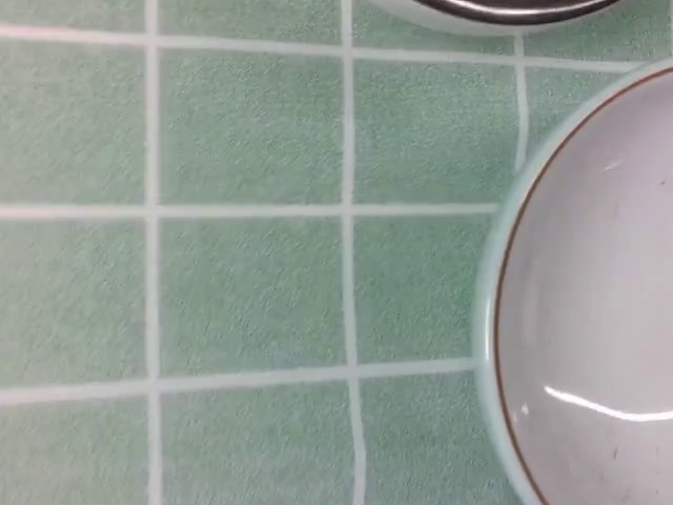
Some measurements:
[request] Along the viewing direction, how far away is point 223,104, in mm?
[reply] 238 mm
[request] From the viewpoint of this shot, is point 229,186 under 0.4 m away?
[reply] yes
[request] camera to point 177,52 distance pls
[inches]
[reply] 9.3 in
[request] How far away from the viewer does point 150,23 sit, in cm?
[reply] 23.5 cm
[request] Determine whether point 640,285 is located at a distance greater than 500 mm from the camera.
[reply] no
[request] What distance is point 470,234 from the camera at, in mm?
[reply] 253 mm
